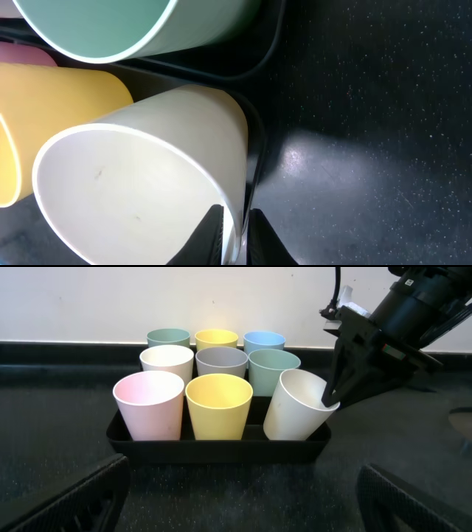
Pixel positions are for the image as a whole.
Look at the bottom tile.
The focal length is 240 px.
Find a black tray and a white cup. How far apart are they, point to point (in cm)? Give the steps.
Black tray: pixel (220, 448), depth ≈ 26.9 cm
White cup: pixel (296, 406), depth ≈ 25.2 cm
Offset across the image ≈ 9.2 cm
Depth offset = 26.9 - 25.2 = 1.7 cm
Total distance = √(offset across the image² + depth offset²) = √(9.2² + 1.7²) = 9.4 cm
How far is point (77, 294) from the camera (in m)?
0.424
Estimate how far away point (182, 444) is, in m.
0.263
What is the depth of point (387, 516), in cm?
7.8
